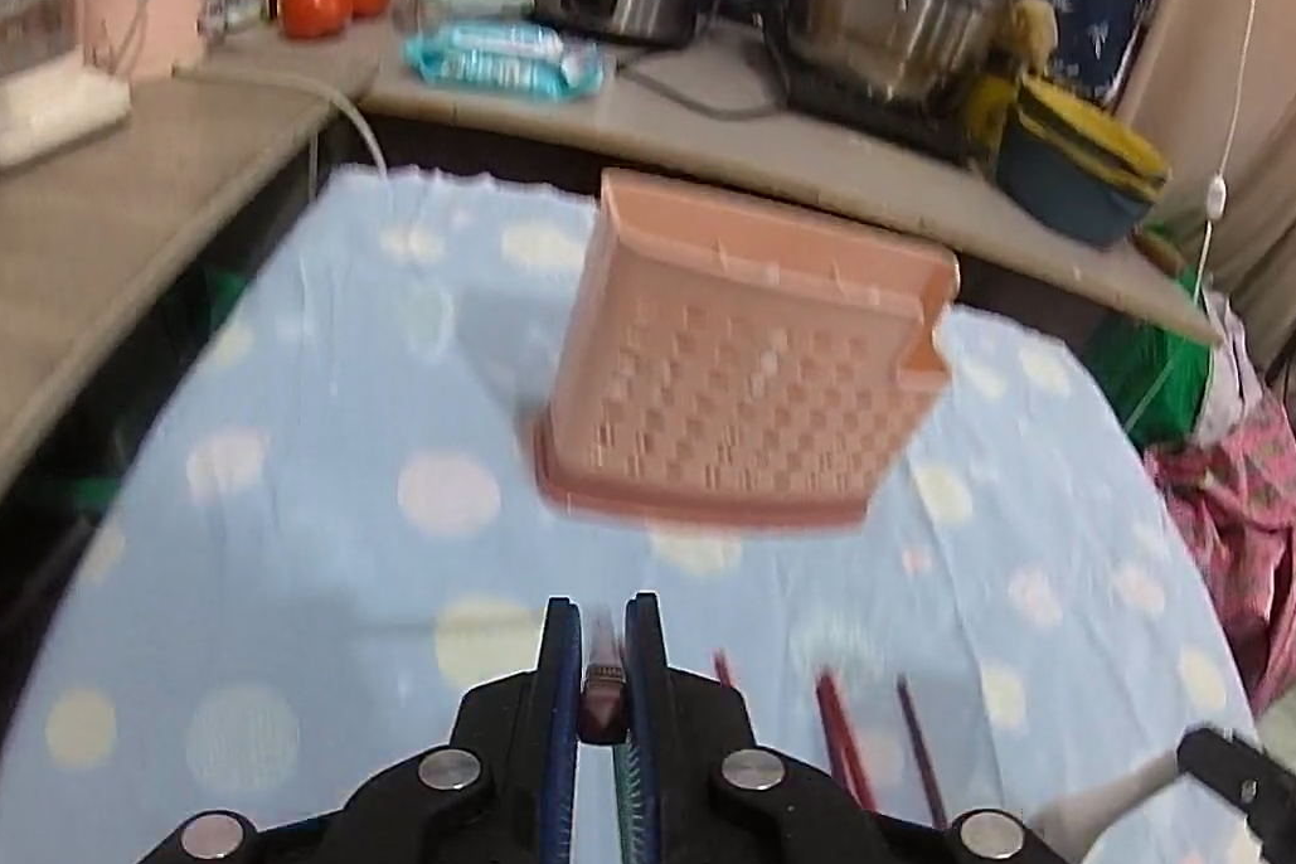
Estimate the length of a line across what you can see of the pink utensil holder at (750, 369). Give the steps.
True size ≈ 15.8 cm
Opposite edges: (712, 525), (790, 209)
Apparent size = √((790 - 712)² + (525 - 209)²) = 325 px
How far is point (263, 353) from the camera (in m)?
0.399
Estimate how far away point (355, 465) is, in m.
0.358
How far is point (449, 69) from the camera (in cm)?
70.5
